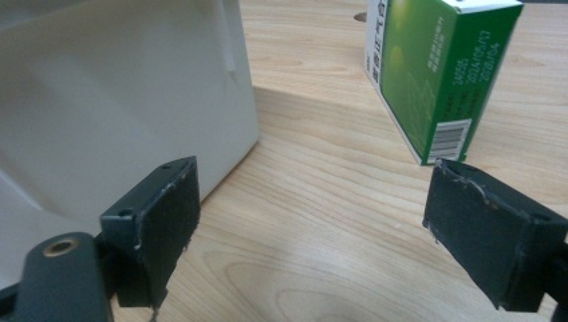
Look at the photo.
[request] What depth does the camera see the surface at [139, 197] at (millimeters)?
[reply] 69 mm
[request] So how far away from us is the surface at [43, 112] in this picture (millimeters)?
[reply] 92 mm
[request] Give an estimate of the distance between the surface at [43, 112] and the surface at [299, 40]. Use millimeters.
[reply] 317 mm
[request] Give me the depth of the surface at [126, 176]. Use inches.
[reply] 5.0 in
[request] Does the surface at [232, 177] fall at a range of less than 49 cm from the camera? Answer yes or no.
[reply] Yes
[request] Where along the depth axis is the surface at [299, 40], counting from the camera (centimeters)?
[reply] 36.3 cm
